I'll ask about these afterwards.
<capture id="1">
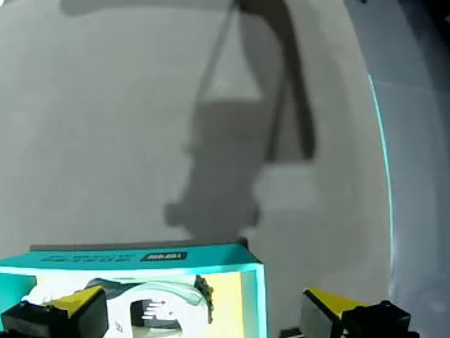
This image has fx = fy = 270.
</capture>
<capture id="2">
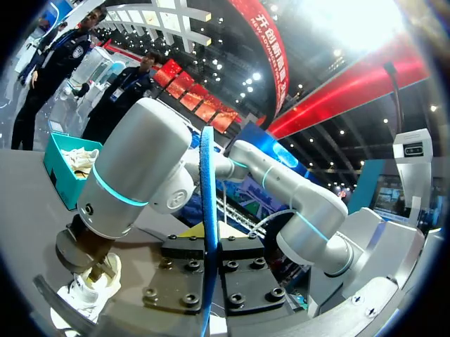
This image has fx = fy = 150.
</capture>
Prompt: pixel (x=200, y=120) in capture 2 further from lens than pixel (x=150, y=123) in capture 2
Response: Yes.

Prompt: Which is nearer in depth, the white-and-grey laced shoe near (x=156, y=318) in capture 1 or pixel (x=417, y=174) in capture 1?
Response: The closer one is the white-and-grey laced shoe near (x=156, y=318) in capture 1.

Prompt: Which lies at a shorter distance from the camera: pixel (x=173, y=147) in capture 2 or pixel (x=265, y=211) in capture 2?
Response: It looks like pixel (x=173, y=147) in capture 2 is nearer.

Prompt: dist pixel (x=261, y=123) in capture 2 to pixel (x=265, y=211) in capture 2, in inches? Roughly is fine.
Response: That's roughly 155 in.

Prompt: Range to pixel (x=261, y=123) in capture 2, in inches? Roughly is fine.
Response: Close to 213 in.

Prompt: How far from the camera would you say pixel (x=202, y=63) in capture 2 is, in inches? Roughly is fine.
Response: Depth: 194 in.

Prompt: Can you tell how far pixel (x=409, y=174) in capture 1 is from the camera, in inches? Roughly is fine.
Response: It's 53 in away.

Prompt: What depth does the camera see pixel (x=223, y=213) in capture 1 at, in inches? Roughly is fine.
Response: 16 in.

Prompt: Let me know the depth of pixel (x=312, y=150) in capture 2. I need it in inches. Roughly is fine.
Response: That's 209 in.

